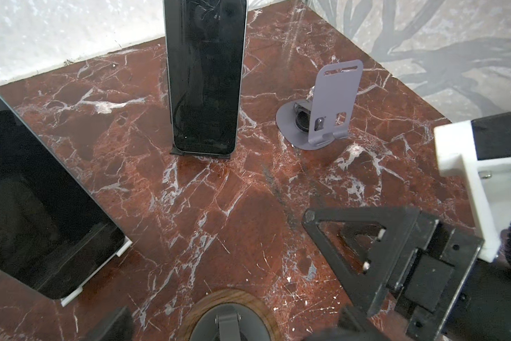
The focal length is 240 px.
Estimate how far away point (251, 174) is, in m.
0.29
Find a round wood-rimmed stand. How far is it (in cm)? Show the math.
Position in the image: (210, 333)
Endpoints: (180, 334), (271, 313)
Size in the image = √((271 - 180)² + (334 - 313)²) = 93 px
Physical size ≈ 8.4 cm
Distance = focal length · physical size / size in the image = 240 · 8.4 / 93 = 21.7 cm
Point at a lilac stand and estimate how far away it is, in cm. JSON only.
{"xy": [333, 99], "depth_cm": 26.8}
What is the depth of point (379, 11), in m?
0.43
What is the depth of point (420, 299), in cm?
13.2
